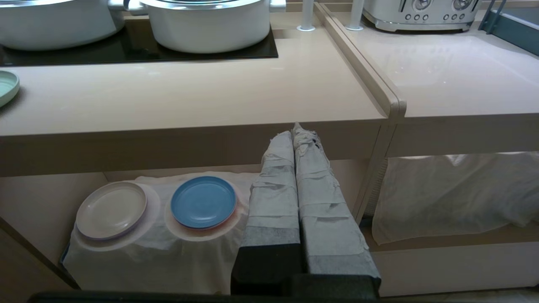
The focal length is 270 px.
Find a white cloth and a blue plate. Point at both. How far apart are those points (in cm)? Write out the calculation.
White cloth: at (455, 194), depth ≈ 80.7 cm
Blue plate: at (203, 203), depth ≈ 84.6 cm
Offset in the image plane ≈ 76.9 cm
Depth offset = 84.6 - 80.7 = 3.9 cm
Straight-line distance = √(offset in the image plane² + depth offset²) = √(76.9² + 3.9²) = 77.0 cm
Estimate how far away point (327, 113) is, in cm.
48.4
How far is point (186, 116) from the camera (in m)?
0.475
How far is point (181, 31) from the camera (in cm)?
63.1
